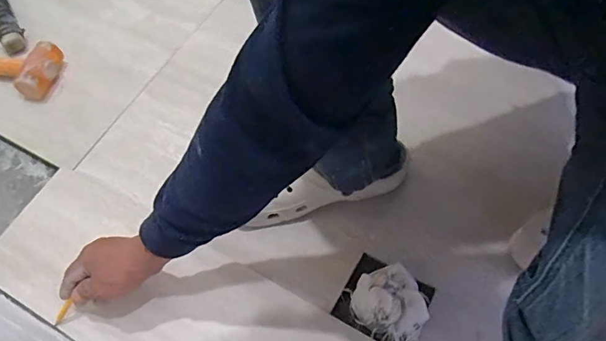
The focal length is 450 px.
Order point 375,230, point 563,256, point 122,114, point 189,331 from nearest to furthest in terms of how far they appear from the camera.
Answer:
point 563,256
point 189,331
point 375,230
point 122,114

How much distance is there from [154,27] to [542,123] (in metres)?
0.70

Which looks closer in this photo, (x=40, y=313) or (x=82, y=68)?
(x=40, y=313)

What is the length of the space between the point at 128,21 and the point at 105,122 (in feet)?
0.84

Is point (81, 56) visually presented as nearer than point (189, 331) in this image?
No

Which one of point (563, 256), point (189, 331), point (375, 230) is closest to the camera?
point (563, 256)

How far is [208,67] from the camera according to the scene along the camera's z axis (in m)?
0.82

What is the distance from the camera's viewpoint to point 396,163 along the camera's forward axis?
2.157 ft

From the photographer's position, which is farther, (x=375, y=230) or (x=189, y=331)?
(x=375, y=230)

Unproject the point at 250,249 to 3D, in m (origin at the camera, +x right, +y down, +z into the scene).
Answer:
(-0.075, 0.113, 0.631)

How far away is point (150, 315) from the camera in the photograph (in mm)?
577

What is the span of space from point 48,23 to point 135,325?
640mm

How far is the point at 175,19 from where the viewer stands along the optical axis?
35.65 inches

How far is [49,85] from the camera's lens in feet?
2.59

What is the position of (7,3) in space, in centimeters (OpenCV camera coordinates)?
(-61.1, -34.3, 91.9)

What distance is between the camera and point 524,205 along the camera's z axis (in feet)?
2.16

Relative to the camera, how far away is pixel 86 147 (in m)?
0.73

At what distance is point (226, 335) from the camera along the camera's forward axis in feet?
1.85

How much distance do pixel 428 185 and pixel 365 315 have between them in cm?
22.3

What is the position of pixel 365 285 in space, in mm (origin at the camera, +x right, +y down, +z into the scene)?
(78, 149, 581)

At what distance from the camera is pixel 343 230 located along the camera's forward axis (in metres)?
0.65

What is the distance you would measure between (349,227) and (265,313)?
0.569 feet

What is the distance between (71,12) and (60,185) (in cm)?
40.6
